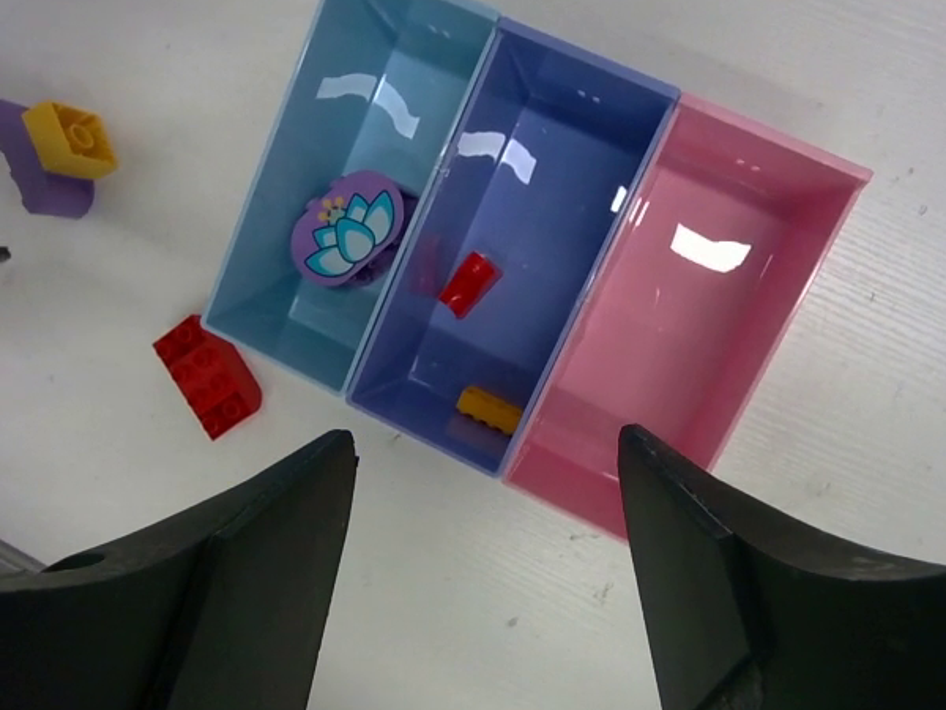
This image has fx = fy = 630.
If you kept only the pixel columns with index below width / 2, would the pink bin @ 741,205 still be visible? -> No.
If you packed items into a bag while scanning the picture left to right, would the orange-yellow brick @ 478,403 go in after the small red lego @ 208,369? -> Yes.
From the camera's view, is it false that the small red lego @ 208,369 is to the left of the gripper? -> No.
